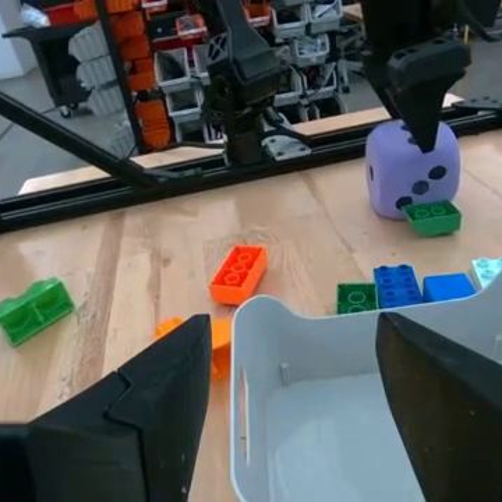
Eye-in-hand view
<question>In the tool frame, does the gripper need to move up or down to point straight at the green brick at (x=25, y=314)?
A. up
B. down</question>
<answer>B</answer>
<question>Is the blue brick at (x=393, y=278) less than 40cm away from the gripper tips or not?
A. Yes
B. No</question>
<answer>A</answer>
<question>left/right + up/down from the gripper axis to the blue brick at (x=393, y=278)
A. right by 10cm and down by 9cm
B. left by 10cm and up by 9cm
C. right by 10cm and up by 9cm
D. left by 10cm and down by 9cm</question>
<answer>A</answer>
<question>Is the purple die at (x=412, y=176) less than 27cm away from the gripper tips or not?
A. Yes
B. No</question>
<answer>B</answer>
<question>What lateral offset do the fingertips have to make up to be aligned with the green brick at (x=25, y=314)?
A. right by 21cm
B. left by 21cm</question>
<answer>B</answer>
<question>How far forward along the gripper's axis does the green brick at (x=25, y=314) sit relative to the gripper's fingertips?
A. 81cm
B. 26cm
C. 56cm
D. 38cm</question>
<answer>B</answer>
